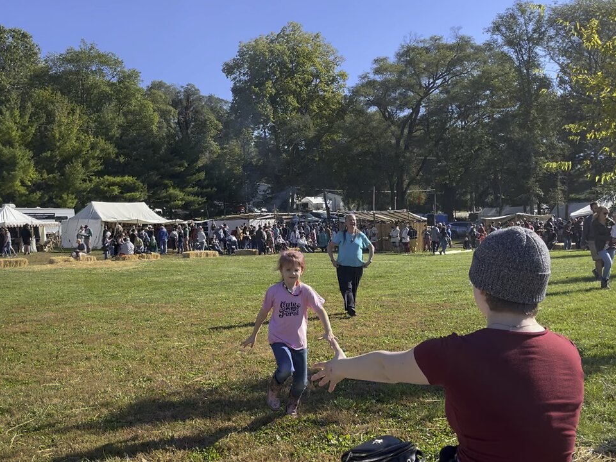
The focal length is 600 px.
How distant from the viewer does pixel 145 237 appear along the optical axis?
119 ft

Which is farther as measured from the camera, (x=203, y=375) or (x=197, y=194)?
(x=197, y=194)

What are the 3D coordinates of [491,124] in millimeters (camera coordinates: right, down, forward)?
(16344, -9513, 53949)

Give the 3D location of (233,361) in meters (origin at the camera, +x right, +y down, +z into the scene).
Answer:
(-0.96, 1.67, 7.63)

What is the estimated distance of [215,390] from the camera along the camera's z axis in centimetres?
632

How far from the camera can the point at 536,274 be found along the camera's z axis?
220 centimetres

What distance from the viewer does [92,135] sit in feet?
181

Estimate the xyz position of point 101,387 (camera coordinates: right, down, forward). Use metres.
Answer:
(-2.29, 1.74, 6.57)

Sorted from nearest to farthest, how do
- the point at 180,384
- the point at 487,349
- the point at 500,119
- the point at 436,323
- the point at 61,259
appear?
the point at 487,349 < the point at 180,384 < the point at 436,323 < the point at 61,259 < the point at 500,119

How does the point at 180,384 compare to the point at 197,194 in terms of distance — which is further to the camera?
the point at 197,194

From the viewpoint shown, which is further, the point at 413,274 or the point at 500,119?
the point at 500,119

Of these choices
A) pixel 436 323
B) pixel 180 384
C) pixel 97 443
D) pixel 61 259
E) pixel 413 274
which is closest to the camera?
pixel 97 443

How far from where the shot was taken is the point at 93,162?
51.9m

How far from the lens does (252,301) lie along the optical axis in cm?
1349

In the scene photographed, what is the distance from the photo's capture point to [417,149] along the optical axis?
56853 millimetres

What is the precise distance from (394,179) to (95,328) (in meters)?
50.3

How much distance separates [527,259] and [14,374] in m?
6.92

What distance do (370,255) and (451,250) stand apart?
28243 mm

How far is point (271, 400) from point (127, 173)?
2078 inches

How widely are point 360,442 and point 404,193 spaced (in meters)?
54.7

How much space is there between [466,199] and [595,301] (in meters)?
68.5

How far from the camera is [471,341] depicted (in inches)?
86.8

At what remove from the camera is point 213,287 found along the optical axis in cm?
1685
